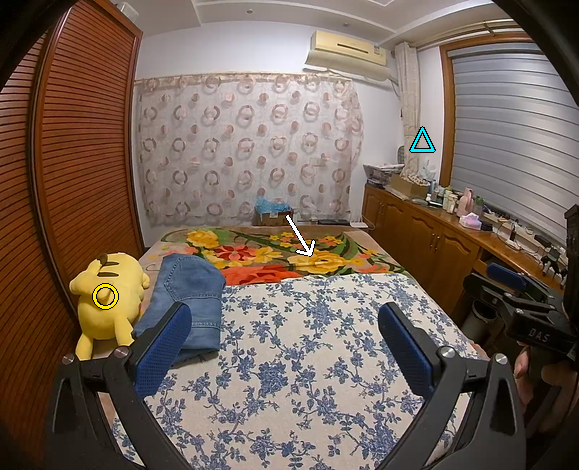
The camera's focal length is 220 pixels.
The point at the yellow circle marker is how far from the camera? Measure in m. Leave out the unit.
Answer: 0.47
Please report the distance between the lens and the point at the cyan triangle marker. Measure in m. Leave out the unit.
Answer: 1.68
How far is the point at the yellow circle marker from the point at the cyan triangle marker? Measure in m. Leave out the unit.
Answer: 2.49
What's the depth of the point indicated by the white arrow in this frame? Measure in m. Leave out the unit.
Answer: 1.23
